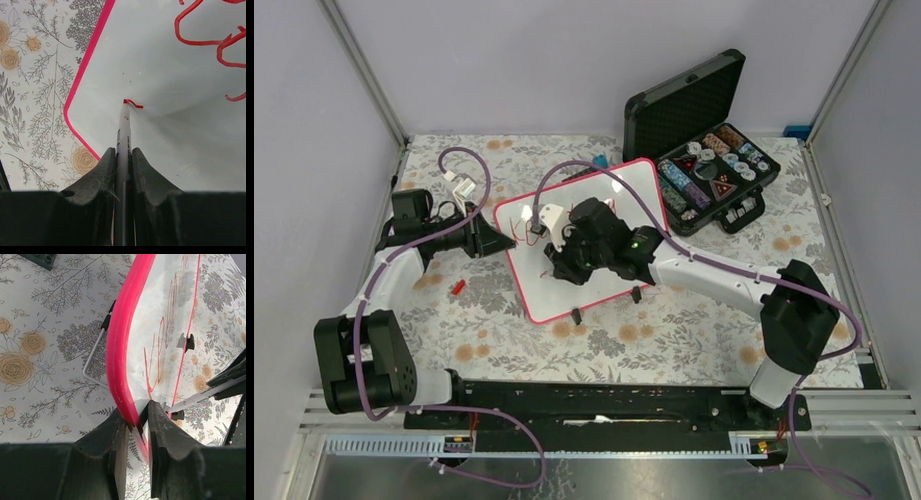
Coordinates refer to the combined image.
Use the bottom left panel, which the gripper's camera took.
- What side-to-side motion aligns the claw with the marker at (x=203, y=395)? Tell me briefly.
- Estimate: 2.5 inches to the right.
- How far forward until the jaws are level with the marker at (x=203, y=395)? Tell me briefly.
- 2.0 inches or so.
